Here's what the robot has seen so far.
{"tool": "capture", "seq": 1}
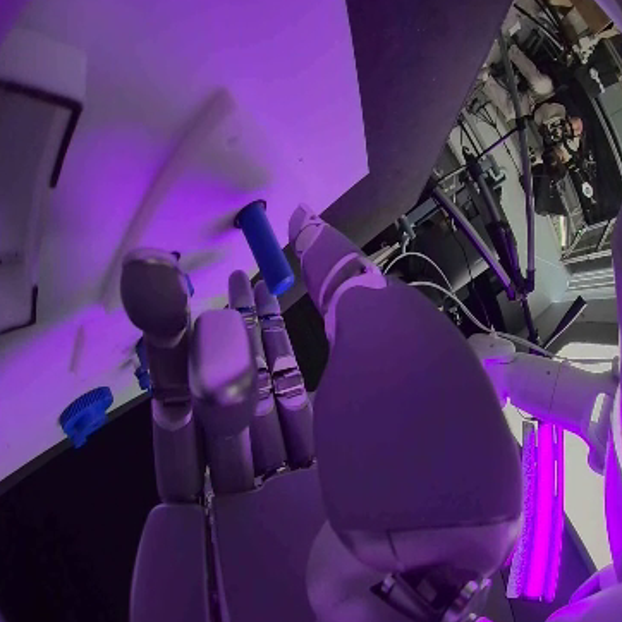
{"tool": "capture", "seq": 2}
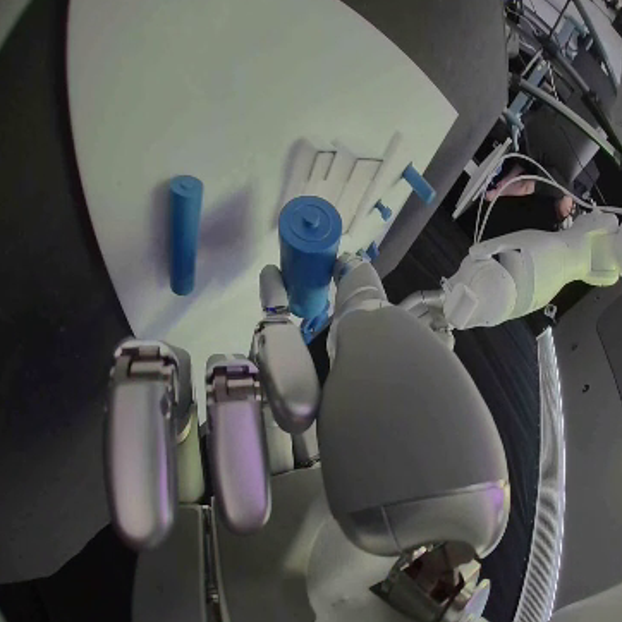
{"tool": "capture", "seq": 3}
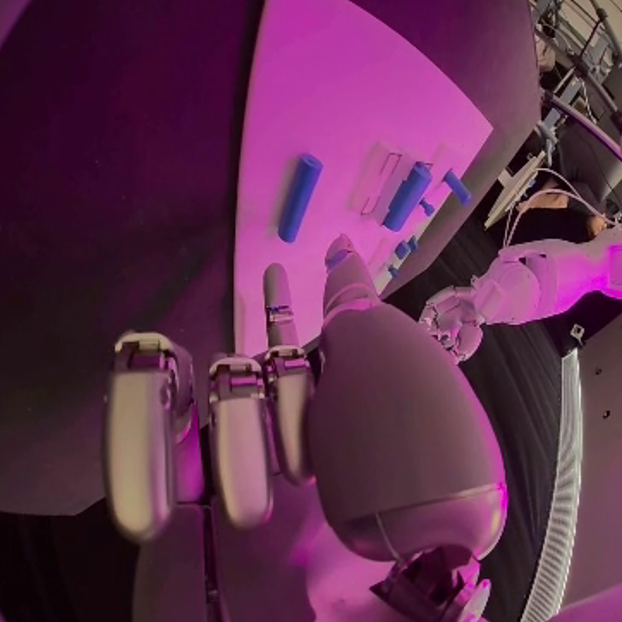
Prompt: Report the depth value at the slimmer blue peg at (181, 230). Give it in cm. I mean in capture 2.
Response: ~9.0 cm.

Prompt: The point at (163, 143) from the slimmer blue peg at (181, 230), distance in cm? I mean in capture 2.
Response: ~3.1 cm.

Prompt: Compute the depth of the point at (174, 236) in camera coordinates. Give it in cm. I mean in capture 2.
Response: ~9.2 cm.

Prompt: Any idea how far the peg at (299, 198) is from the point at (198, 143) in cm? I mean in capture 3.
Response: ~6.4 cm.

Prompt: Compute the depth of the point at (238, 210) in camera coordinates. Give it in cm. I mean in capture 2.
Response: ~12.7 cm.

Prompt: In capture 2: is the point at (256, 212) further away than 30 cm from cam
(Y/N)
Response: N.

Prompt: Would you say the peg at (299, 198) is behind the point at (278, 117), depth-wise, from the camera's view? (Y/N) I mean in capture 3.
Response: Y.

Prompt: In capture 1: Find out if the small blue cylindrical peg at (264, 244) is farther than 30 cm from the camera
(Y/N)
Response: N.

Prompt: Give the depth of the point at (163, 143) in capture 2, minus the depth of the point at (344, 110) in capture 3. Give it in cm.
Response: -5.1 cm.

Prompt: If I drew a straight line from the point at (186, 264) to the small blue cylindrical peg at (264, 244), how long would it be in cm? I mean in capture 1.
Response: ~4.9 cm.

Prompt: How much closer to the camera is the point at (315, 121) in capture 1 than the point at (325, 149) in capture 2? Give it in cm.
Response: 2.4 cm.

